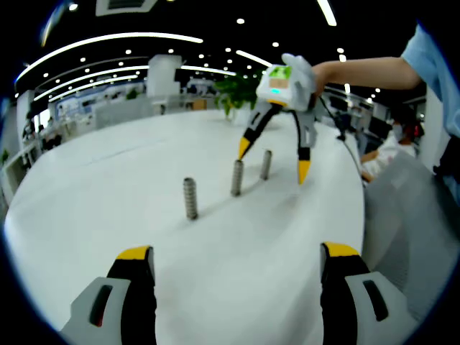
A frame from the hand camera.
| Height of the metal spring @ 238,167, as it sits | 5.5 centimeters |
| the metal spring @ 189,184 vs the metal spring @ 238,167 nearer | the metal spring @ 189,184 |
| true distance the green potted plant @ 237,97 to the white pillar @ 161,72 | 454.7 centimeters |
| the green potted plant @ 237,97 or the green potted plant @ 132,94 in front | the green potted plant @ 237,97 |
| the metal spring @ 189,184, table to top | 5.9 centimeters |
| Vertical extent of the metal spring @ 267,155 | 5.2 centimeters |
